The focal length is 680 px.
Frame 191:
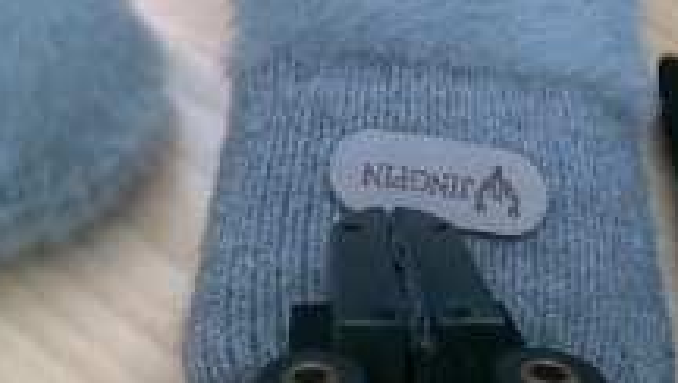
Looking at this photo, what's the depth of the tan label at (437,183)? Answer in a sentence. I'd estimate 0.117 m.
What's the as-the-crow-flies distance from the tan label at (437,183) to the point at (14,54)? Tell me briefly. 0.079 m
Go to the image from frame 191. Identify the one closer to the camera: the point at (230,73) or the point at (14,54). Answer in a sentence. The point at (14,54) is the nearer one.
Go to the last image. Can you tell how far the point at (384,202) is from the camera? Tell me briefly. About 0.115 m from the camera.
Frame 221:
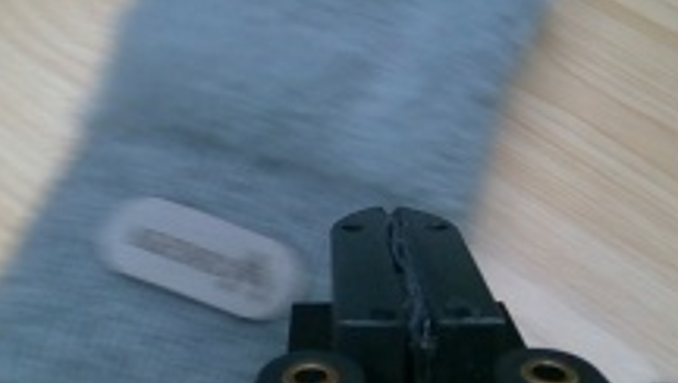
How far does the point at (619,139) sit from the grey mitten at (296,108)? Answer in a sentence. I get 0.089 m.
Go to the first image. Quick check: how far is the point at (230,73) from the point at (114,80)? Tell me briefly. Estimated: 0.032 m.
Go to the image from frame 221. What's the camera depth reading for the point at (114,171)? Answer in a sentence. I'd say 0.164 m.
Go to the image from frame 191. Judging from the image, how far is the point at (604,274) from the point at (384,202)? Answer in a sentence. I get 0.037 m.
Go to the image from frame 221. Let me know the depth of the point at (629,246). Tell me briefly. About 0.169 m from the camera.
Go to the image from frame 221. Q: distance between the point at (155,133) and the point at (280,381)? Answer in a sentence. It comes to 0.116 m.
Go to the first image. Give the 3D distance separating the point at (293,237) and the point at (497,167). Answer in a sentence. My estimate is 0.038 m.
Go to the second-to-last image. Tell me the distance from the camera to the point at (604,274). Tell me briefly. Somewhere near 0.109 m.
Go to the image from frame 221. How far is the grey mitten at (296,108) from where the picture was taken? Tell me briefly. Depth: 0.176 m.
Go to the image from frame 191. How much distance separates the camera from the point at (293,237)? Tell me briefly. Estimated at 0.112 m.
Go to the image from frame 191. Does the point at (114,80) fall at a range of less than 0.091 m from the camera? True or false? False.
